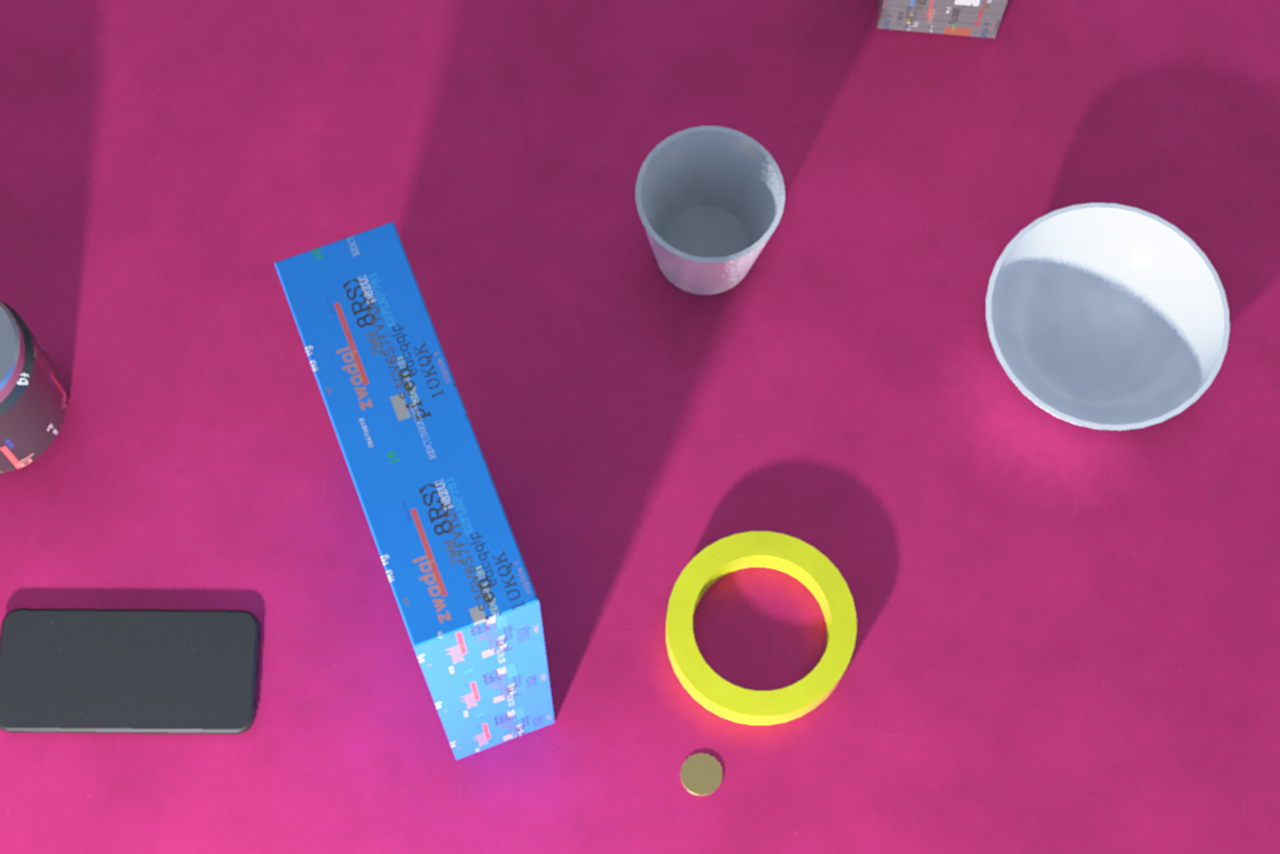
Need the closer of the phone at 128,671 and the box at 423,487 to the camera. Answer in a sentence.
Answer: I'd say the box.
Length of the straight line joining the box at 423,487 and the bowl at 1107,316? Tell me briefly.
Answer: Just about 0.50 m.
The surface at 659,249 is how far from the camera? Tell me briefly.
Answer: Roughly 1.25 m from the viewpoint.
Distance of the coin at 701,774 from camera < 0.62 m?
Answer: no
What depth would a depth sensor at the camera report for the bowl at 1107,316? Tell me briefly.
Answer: Estimated at 1.30 m.
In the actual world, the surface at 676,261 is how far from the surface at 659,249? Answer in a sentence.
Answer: The distance is about 0.01 m.
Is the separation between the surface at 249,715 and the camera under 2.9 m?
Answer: yes
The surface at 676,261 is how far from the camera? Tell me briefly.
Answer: Roughly 1.24 m from the viewpoint.
